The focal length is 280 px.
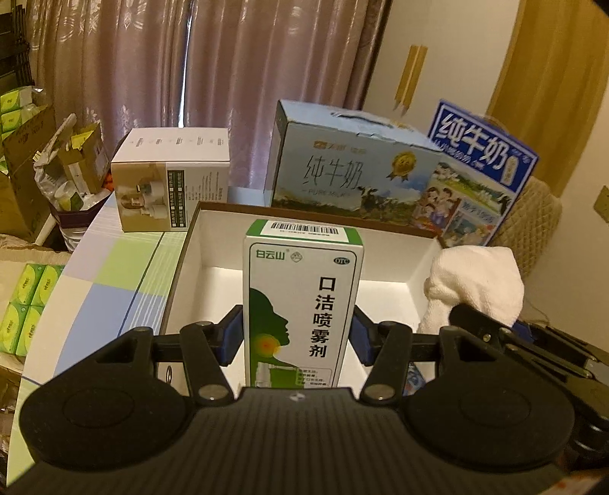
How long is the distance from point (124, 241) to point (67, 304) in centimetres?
14.5

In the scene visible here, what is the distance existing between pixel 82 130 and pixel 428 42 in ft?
4.01

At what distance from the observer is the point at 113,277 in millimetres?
350

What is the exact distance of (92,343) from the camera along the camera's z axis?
0.27m

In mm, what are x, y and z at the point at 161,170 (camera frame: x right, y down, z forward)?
(-195, -103, 361)

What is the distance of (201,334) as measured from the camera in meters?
0.09

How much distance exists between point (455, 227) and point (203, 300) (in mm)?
510

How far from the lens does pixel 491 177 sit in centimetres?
45.0

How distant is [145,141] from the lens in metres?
0.39

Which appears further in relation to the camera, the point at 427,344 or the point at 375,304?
the point at 375,304

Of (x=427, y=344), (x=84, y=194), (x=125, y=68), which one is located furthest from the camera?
(x=125, y=68)

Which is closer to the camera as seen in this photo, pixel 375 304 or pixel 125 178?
pixel 125 178

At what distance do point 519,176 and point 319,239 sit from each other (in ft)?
1.72

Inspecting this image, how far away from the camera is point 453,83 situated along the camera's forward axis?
0.59 metres

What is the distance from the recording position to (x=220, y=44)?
1.00 m

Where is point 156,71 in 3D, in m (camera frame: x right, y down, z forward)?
(-0.662, -0.796, 1.018)

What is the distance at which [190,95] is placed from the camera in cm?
110.1

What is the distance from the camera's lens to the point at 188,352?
7.7 cm

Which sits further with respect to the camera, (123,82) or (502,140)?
(123,82)

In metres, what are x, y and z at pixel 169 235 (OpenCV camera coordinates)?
(-0.214, -0.013, 0.435)

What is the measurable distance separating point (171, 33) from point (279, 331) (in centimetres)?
133.0

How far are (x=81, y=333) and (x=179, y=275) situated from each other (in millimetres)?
187

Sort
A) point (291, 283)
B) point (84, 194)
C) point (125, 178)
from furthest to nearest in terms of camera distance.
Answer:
point (84, 194) → point (125, 178) → point (291, 283)
